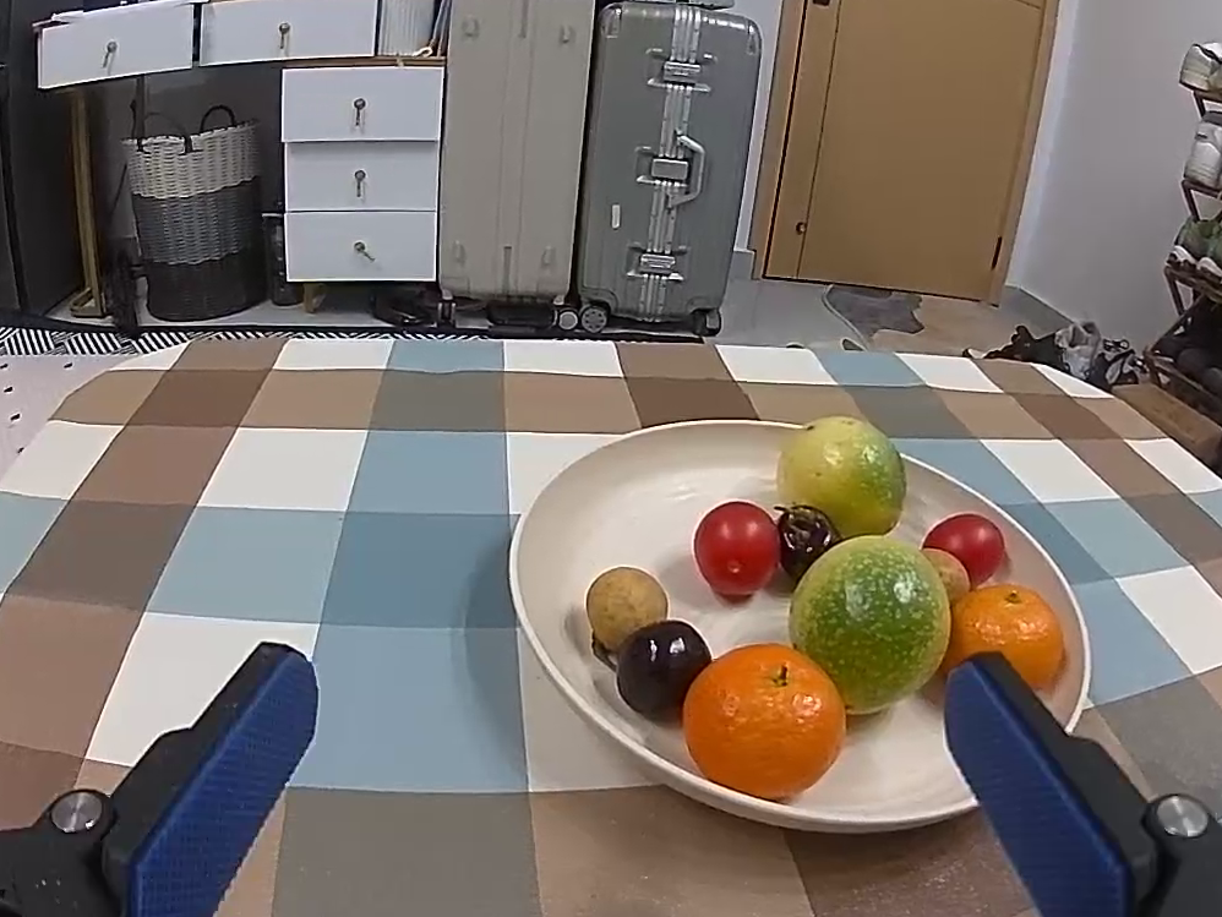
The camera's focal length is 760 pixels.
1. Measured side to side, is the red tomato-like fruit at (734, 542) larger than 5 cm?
Nope.
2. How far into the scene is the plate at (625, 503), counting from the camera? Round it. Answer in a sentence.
It's 30 cm away.
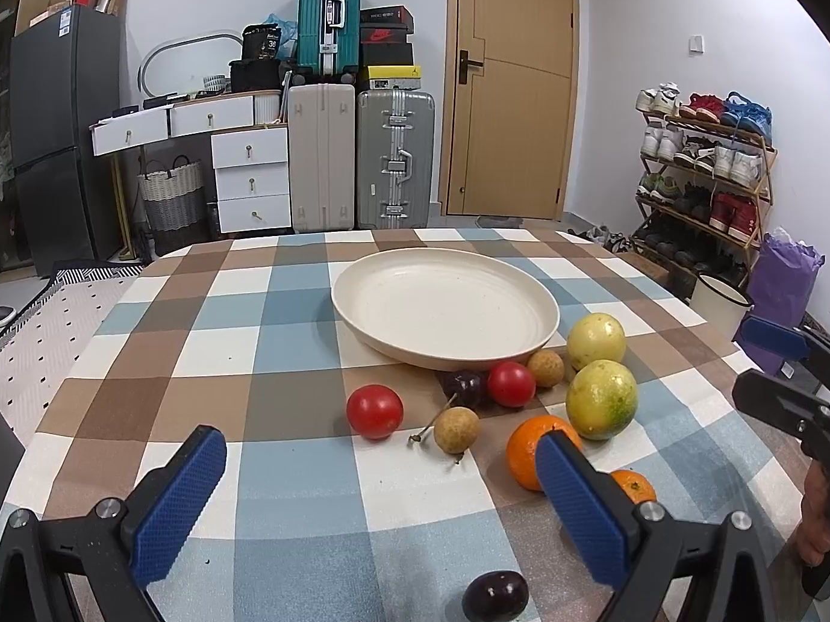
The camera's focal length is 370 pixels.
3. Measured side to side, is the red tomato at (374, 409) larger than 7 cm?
Nope.
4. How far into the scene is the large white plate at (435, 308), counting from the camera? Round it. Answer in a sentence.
It's 34 cm away.
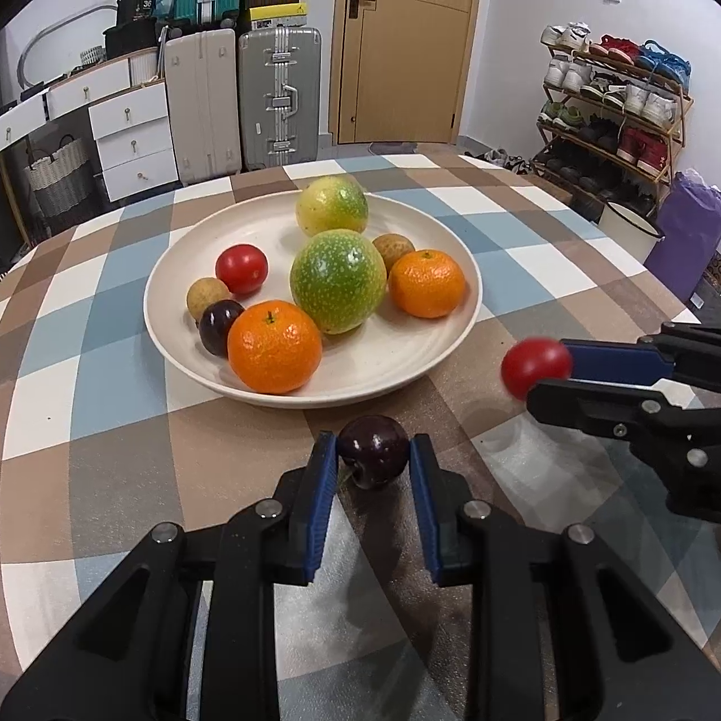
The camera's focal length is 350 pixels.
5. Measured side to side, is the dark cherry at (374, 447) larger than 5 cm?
Nope.
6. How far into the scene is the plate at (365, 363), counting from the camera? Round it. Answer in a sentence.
It's 18 cm away.
